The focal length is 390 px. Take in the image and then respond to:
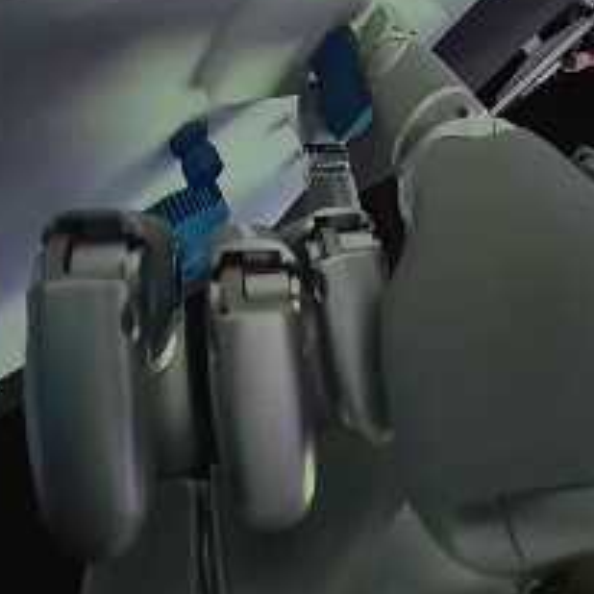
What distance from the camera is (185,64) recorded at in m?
0.10

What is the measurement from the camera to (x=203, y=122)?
12.9 centimetres

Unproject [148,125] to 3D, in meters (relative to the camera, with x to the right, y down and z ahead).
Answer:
(-0.046, -0.038, 0.109)

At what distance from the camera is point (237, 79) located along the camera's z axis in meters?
0.11

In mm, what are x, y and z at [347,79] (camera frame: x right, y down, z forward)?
(14, -52, 107)

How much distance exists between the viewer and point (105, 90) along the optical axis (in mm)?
85

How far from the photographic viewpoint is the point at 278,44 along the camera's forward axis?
103mm

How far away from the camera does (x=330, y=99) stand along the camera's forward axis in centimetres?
11.2

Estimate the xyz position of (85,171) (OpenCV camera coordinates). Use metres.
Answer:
(-0.063, -0.026, 0.106)

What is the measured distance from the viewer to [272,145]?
0.620 ft

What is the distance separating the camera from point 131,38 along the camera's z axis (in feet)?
0.25

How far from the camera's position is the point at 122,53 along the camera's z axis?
0.259 feet
